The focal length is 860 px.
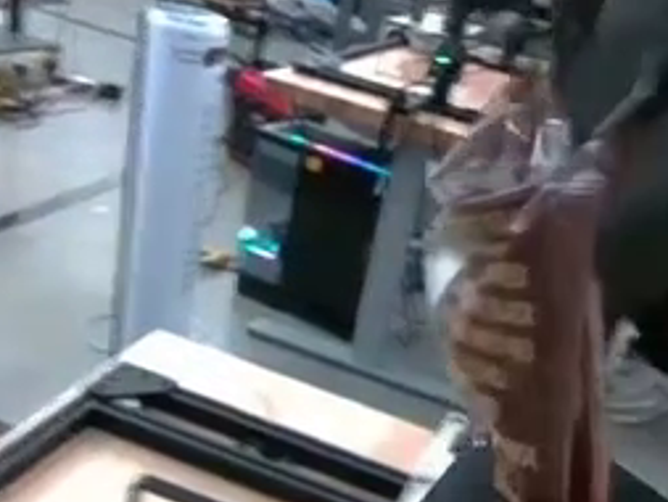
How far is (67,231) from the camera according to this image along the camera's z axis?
304.4cm

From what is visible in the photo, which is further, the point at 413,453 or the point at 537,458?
the point at 413,453

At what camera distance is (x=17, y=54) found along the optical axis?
4181 mm

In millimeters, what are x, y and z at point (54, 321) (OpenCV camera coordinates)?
(-764, 200, 2481)

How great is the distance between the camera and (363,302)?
2.410m

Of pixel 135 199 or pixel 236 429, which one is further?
pixel 135 199

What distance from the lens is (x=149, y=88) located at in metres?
1.778

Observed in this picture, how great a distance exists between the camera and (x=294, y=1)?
4770mm

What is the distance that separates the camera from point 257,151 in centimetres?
260.1

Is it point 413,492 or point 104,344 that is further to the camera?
point 104,344

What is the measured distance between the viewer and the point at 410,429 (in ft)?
2.728

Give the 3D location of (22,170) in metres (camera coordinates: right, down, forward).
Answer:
(-1.166, -0.294, 3.472)

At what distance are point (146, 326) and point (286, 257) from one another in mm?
703

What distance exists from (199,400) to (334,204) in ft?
5.578

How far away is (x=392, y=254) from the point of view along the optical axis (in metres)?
2.298

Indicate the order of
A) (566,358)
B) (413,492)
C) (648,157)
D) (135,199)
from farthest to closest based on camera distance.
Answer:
(135,199), (413,492), (648,157), (566,358)

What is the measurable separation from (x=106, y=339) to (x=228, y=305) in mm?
407

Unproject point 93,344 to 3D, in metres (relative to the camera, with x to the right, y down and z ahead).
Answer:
(-0.643, 0.260, 2.414)

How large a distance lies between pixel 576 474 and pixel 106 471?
69.9cm

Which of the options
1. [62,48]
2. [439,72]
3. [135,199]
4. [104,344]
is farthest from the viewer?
[62,48]

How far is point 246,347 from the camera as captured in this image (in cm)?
250.6

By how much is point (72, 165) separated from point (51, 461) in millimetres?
3029

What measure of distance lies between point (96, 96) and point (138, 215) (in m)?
2.772
